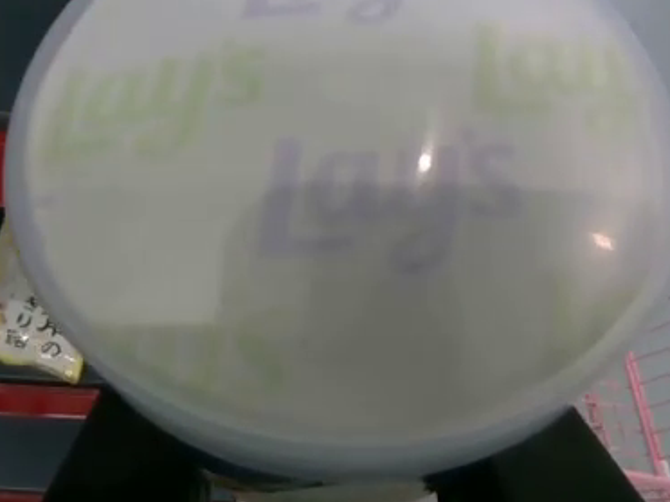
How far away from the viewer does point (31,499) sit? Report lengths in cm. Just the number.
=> 89.8
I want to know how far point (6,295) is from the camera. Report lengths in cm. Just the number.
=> 61.4
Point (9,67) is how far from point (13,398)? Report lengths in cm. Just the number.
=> 45.7
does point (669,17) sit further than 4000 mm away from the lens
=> no
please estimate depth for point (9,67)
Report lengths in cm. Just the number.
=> 28.6
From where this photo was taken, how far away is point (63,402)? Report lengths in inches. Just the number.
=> 24.5
